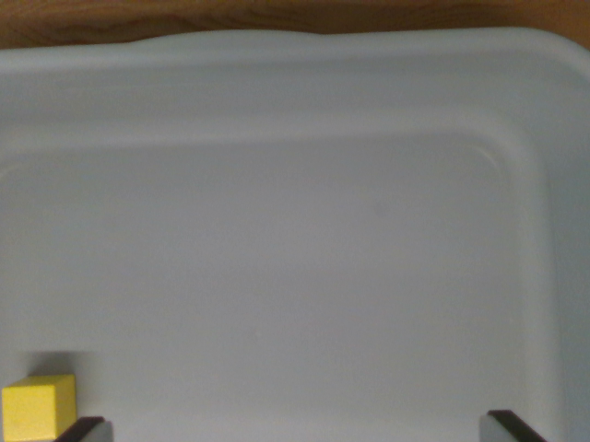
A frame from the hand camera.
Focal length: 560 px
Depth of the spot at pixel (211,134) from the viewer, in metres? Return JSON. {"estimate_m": 0.51}
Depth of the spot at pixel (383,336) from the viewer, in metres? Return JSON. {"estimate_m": 0.51}
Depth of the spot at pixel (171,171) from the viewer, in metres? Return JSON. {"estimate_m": 0.51}
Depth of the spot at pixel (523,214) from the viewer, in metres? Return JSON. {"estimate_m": 0.52}
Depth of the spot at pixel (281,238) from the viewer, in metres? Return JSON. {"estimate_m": 0.51}
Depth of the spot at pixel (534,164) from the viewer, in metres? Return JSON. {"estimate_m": 0.51}
